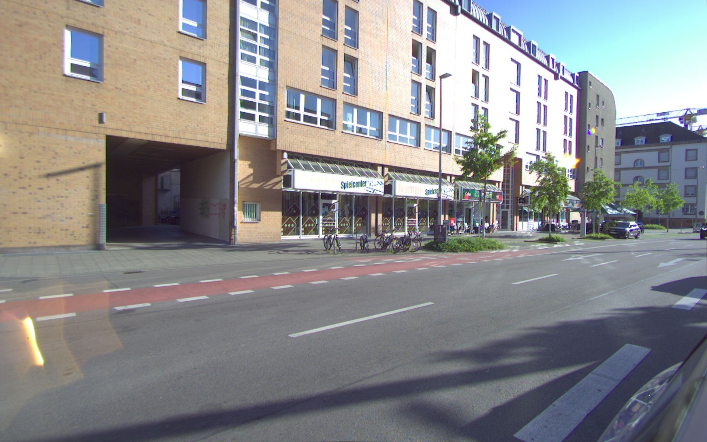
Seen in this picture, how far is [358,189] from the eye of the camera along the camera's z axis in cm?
2180

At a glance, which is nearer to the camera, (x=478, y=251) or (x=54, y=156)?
(x=54, y=156)

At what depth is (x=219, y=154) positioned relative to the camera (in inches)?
725

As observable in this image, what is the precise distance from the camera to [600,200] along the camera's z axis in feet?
108

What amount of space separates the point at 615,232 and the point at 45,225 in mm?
42116

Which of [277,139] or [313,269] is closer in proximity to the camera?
[313,269]

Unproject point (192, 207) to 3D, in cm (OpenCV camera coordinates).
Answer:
(-927, -54, 2168)

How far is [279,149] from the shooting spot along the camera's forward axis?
19.3 m

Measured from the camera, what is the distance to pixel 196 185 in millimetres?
21207

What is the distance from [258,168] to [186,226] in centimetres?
709

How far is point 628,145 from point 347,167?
7499 cm

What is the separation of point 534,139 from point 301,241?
30.2 metres

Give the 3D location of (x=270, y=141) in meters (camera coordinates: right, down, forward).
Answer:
(-4.13, -3.84, 19.28)

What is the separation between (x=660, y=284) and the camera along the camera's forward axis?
340 inches

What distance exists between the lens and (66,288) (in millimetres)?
7769

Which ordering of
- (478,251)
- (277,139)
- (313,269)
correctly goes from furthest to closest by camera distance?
(277,139)
(478,251)
(313,269)

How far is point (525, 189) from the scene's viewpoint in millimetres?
37492

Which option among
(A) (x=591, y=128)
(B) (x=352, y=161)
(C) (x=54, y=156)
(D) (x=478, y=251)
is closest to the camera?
(C) (x=54, y=156)

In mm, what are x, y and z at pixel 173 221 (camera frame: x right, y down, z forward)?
(-15572, 397, 32503)

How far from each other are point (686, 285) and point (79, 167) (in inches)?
739

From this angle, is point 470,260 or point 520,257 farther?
point 520,257

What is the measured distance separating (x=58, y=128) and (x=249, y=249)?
7.98 metres

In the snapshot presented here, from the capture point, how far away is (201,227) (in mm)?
20486
